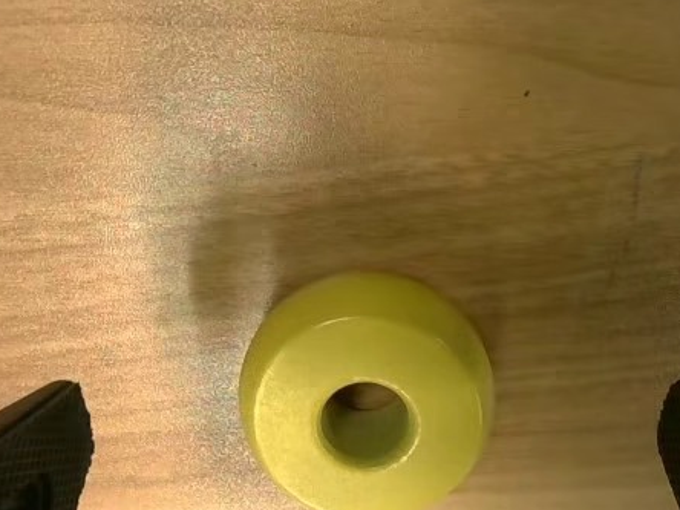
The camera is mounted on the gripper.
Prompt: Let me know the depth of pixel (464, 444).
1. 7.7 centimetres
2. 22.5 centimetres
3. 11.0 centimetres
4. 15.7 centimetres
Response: 3

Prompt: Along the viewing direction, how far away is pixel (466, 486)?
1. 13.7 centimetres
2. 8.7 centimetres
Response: 1

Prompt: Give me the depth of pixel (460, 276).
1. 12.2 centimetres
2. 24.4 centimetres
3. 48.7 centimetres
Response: 1

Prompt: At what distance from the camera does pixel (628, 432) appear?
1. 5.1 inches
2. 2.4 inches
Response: 1

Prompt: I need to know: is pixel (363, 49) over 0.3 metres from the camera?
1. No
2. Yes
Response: 1

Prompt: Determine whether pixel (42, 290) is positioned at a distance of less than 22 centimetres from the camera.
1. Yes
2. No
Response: 1

